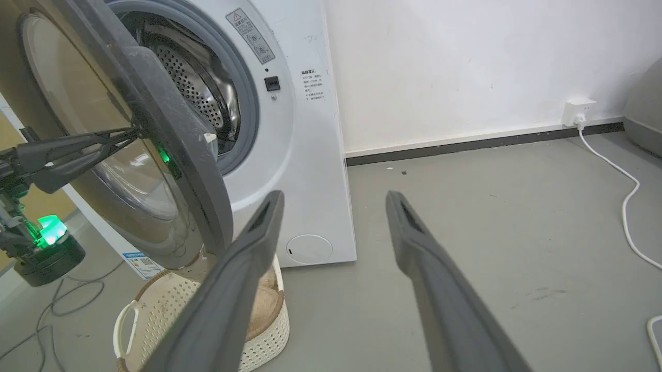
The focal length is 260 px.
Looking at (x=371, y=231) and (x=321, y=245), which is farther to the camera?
(x=371, y=231)

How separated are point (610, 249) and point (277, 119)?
2.832 feet

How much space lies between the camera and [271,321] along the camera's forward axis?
441 millimetres

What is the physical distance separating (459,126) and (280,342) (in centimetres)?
97.1

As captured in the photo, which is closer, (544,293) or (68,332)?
(544,293)

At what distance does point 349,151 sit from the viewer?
1058 mm

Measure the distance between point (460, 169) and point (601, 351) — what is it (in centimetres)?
65.5

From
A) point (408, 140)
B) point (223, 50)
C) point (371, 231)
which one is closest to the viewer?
point (223, 50)

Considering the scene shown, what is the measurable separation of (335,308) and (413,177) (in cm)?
58.5

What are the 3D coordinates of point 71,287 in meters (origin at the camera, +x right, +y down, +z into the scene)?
(-0.851, 0.338, 0.784)

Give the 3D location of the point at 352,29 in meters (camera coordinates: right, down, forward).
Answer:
(0.075, -0.514, 0.822)

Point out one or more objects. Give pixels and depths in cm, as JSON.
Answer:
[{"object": "white front-loading washing machine", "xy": [305, 155], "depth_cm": 48.6}]

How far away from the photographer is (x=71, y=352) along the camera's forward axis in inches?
23.60

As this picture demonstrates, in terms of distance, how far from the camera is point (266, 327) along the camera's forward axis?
0.43 meters

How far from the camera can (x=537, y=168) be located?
90.4 cm

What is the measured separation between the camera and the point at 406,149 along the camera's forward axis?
1.05 metres

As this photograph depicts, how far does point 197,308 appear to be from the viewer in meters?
0.06

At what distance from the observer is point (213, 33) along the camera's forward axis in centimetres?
38.4
